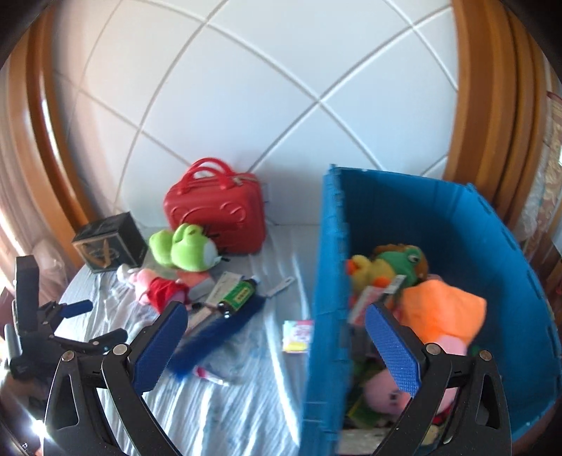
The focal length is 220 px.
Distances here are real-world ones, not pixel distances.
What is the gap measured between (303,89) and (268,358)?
2.280ft

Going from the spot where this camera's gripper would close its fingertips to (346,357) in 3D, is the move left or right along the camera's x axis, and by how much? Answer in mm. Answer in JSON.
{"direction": "right", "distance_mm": 58}

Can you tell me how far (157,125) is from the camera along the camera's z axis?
1.880 feet

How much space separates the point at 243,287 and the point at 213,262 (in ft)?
0.36

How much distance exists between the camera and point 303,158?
0.64m

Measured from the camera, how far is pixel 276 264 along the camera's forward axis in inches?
25.53

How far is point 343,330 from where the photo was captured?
0.18 metres

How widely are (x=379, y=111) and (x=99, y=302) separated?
110.1cm

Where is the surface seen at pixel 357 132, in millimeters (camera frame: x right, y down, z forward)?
(240, -323, 560)

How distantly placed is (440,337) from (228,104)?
2.307 feet

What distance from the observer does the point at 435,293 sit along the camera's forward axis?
0.21m

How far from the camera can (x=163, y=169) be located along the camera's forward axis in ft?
2.24

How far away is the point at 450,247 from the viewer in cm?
46.1

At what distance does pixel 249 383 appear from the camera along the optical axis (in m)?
0.40

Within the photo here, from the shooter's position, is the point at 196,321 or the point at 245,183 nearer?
the point at 196,321

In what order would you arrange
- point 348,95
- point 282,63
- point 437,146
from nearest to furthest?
point 282,63 → point 348,95 → point 437,146

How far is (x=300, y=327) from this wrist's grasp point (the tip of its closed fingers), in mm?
358

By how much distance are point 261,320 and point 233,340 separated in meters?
0.09

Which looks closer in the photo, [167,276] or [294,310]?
[294,310]

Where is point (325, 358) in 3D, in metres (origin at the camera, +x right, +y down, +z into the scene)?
(0.044, 0.108, 0.172)

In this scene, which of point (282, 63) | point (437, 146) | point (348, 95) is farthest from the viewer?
point (437, 146)

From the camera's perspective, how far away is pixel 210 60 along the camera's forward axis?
0.44 metres

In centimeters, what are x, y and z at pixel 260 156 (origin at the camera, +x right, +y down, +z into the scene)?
(-5.2, -26.1, 64.2)

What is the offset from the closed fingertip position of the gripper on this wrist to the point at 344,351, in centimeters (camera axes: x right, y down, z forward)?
(5.7, 6.0, 3.4)

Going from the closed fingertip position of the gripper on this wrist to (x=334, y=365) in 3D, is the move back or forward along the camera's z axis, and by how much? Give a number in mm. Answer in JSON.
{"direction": "forward", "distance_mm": 30}

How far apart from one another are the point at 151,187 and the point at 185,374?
0.68 m
